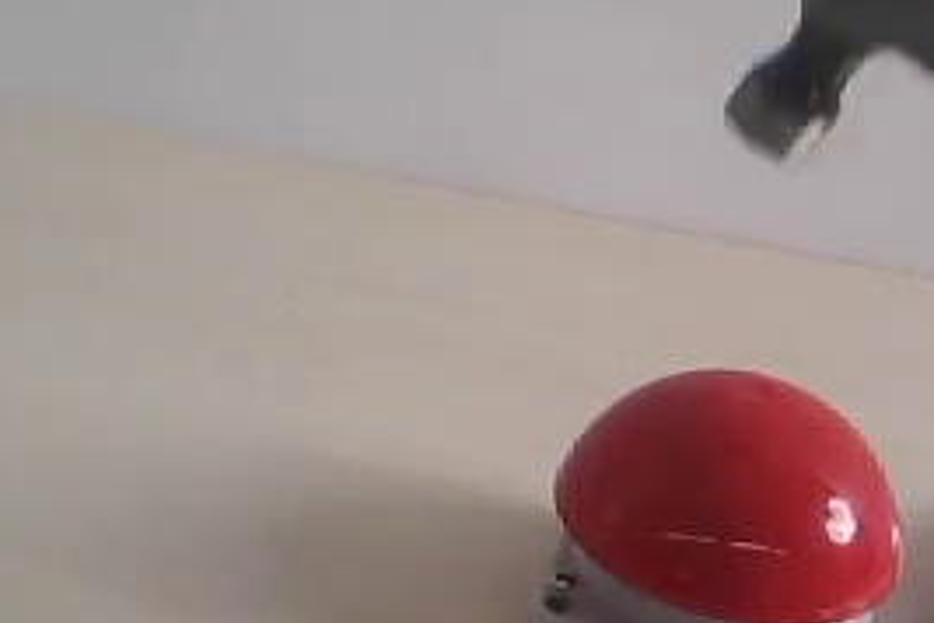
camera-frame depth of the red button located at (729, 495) 0.361 meters
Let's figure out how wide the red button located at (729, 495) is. 0.075 meters
